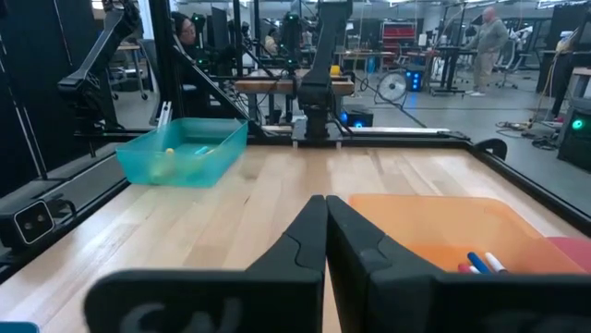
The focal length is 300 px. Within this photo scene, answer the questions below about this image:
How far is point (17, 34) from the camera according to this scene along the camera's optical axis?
2.385 m

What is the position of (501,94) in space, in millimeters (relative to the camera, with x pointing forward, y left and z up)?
(4923, -3372, 1208)

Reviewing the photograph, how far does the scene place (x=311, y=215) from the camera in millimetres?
88

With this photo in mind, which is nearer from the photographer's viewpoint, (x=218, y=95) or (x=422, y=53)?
(x=218, y=95)

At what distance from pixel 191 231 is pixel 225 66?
205.4 centimetres

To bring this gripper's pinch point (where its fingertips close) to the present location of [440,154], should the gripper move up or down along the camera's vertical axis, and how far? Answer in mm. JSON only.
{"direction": "up", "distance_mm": 48}

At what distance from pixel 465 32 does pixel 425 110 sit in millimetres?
1239

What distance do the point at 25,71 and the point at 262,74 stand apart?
6.426 feet

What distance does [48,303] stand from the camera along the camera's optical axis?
0.974ft

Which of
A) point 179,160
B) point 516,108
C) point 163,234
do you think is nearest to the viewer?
point 163,234

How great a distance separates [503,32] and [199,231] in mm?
5100

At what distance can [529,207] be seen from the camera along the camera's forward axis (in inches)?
17.86

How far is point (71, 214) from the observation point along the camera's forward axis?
17.29 inches

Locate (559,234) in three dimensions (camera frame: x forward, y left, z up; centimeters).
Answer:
(38.8, -34.0, -8.5)

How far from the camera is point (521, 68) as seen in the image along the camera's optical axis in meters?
4.764

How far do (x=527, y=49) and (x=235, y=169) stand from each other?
549.8 cm

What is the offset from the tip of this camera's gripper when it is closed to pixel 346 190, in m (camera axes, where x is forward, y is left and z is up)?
(0.402, -0.074, -0.018)

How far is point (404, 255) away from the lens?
0.216 feet

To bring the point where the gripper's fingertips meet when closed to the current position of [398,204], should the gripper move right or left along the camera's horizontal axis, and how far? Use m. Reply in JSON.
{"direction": "right", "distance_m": 0.118}

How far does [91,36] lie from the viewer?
3.269 meters

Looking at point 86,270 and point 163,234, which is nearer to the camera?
point 86,270

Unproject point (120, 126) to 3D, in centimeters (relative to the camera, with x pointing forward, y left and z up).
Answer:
(86.5, 50.8, 12.1)

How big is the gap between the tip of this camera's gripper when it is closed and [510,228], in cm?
32.3

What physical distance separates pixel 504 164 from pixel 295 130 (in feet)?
1.502

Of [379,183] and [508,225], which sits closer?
[508,225]

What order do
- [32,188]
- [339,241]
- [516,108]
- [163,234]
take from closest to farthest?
[339,241] → [163,234] → [32,188] → [516,108]

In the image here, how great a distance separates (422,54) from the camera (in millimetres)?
4359
